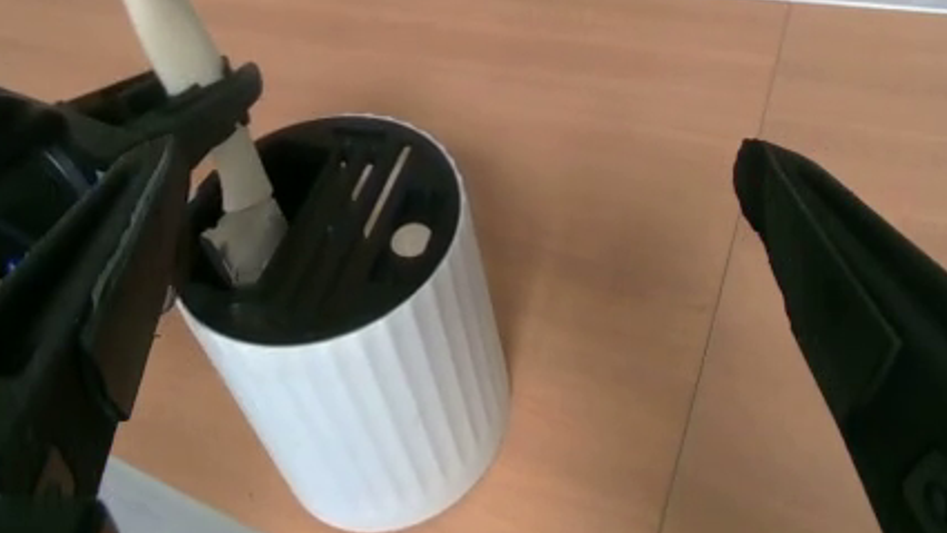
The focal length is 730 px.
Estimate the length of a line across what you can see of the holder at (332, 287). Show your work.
True size ≈ 23.8 cm
Endpoints: (295, 123), (388, 530)
Size in the image = sqrt((388 - 295)^2 + (530 - 123)^2) = 417 px
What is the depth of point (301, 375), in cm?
33.0
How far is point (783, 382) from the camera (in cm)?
45.7
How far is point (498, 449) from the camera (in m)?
0.47
